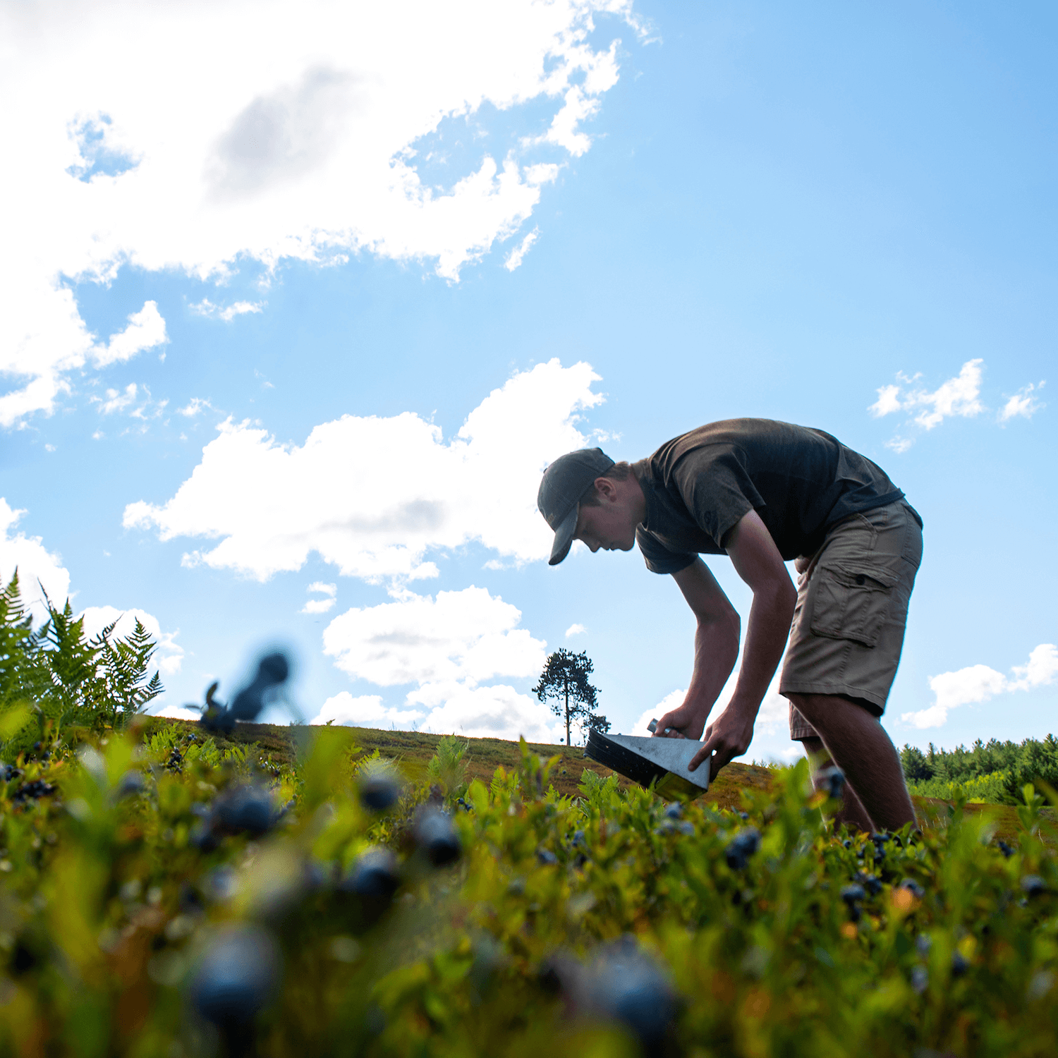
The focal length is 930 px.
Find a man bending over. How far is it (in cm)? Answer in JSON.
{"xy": [762, 533], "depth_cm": 175.9}
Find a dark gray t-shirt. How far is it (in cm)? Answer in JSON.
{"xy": [750, 482], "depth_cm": 184.7}
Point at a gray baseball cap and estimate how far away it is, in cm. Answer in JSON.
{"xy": [568, 493], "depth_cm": 217.2}
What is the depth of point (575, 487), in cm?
217.0
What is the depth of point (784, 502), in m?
1.968
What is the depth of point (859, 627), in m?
1.817
